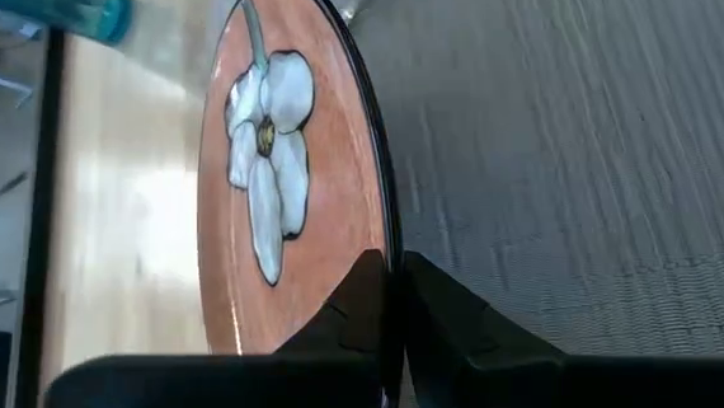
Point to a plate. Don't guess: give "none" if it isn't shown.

(291, 170)

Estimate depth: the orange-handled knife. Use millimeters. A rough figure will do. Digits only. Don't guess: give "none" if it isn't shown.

none

